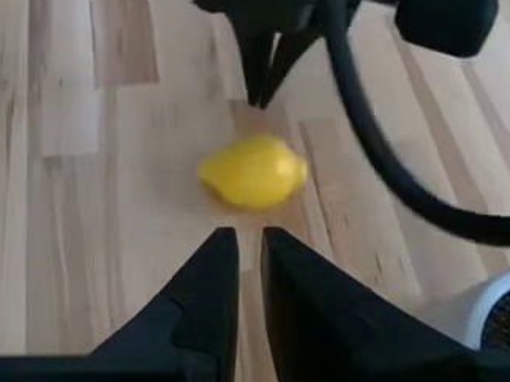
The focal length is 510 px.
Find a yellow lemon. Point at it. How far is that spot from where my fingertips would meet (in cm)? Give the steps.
Where the fingertips would meet: pixel (257, 249), depth ≈ 10.9 cm
Yellow lemon: pixel (255, 172), depth ≈ 29.3 cm
Forward = object depth - fingertip depth = 29.3 - 10.9 = 18.4 cm
Right of the fingertips ≈ 1.6 cm
Down from the fingertips ≈ -1.2 cm
Straight-line distance = √(forward² + right² + down²) = √(18.4² + 1.6² + (-1.2)²) = 18.5 cm
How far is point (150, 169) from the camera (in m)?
0.318
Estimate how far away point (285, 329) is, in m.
0.083
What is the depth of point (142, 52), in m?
0.361
